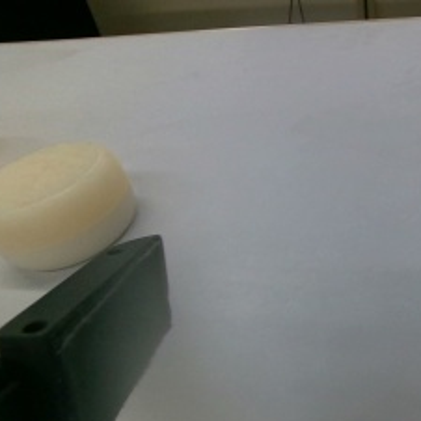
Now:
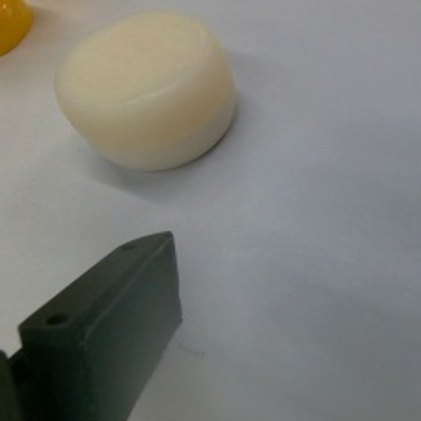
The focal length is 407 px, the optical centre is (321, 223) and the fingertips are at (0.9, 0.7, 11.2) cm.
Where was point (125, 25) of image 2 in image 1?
[33, 155]
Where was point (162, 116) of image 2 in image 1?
[67, 211]
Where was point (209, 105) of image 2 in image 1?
[109, 200]
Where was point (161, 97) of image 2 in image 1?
[65, 196]
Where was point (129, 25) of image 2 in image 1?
[36, 155]
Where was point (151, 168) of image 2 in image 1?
[59, 265]
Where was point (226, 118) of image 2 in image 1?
[127, 216]
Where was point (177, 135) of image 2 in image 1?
[82, 226]
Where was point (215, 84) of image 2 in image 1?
[112, 184]
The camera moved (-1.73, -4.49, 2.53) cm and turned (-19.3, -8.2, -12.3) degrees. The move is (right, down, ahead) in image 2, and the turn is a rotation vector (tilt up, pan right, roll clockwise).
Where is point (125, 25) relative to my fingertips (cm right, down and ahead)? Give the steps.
In image 1: (33, 155)
Lens distortion: small
Without the rotation = (33, 155) rotated by (19.3, 8.2, 12.3) degrees = (116, -47)
Disparity in y = -47 − 25 = -72 px
Pixels from centre = -47 − 223 = -270 px
Depth = (focal length × move down − pixels from centre × move ahead) ÷ disparity = (407 × (-4.49) − (-270) × 2.53) ÷ (-72) = (-1827.43 − (-683.1)) ÷ (-72) = -1144.33 ÷ (-72) = 15.9 cm
Right of the camera = (x − centre x) × depth ÷ focal length = (125 − 321) × 15.9 ÷ 407 = -7.7 cm
Down from the camera = (y − centre y) × depth ÷ focal length = (25 − 223) × 15.9 ÷ 407 = -7.7 cm
From the fingertips = (right, down, depth) − fingertips = (-7.7, -7.7, 15.9) − (0.9, 0.7, 11.2) = (-8.6, -8.4, 4.7) cm
Between the fingers? no
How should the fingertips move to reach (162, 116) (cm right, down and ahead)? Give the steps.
In image 1: (67, 211)
Lens distortion: small
Without the rotation = (67, 211) rotated by (19.3, 8.2, 12.3) degrees = (147, 24)
Disparity in y = 24 − 116 = -92 px
Pixels from centre = 24 − 223 = -199 px
Depth = (focal length × move down − pixels from centre × move ahead) ÷ disparity = (407 × (-4.49) − (-199) × 2.53) ÷ (-92) = (-1827.43 − (-503.47)) ÷ (-92) = -1323.96 ÷ (-92) = 14.4 cm
Right of the camera = (x − centre x) × depth ÷ focal length = (162 − 321) × 14.4 ÷ 407 = -5.6 cm
Down from the camera = (y − centre y) × depth ÷ focal length = (116 − 223) × 14.4 ÷ 407 = -3.8 cm
From the fingertips = (right, down, depth) − fingertips = (-5.6, -3.8, 14.4) − (0.9, 0.7, 11.2) = (-6.5, -4.5, 3.2) cm
Between the fingers? no
